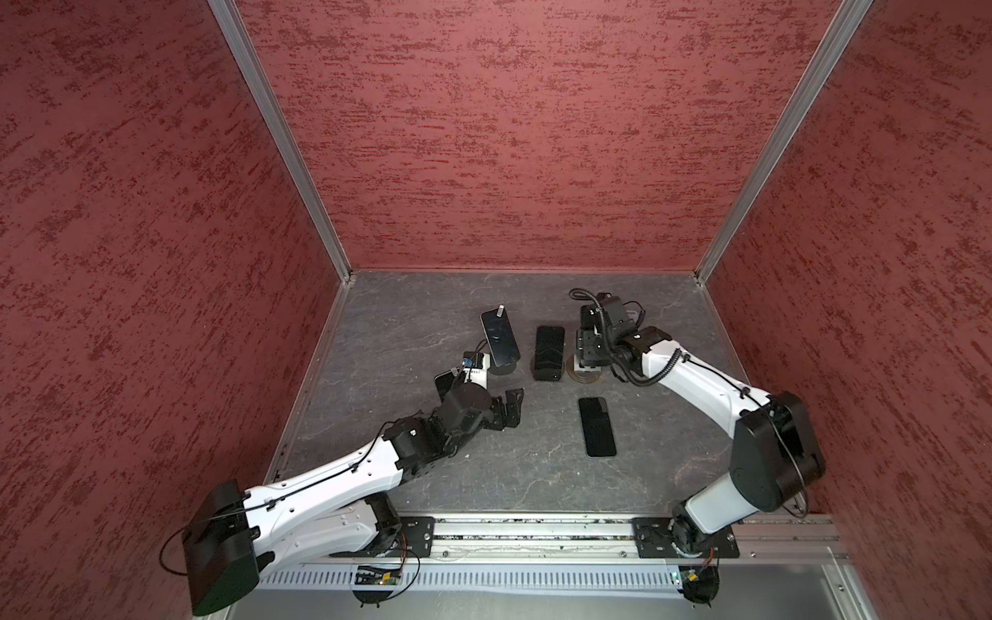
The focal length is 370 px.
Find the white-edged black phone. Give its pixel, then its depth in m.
(599, 434), 0.886 m
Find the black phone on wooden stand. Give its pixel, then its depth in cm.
(549, 341), 92.1 cm
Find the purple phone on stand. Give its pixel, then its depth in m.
(499, 331), 0.962 m
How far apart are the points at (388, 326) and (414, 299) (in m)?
0.118
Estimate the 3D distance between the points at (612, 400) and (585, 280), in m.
0.427
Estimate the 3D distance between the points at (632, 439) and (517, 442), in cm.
27.3
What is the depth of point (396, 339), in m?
1.065
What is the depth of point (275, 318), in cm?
89.6
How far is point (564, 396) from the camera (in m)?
0.960
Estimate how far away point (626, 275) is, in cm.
123.4
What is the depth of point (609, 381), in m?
0.992
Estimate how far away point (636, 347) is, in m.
0.624
